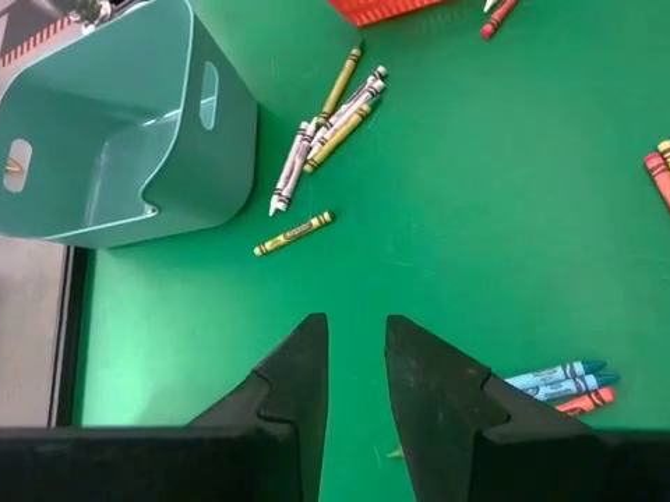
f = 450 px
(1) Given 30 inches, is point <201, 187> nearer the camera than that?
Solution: Yes.
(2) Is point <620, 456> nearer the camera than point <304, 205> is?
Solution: Yes.
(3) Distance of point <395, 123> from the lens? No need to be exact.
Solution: Approximately 15 inches.
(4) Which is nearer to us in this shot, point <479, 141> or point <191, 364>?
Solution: Point <479, 141>.
